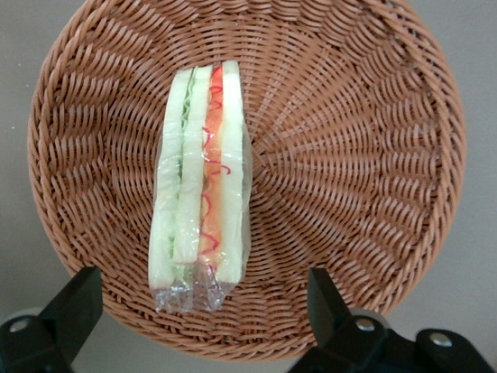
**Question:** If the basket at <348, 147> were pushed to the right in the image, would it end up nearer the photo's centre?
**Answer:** no

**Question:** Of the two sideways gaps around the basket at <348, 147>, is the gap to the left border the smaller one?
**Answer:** no

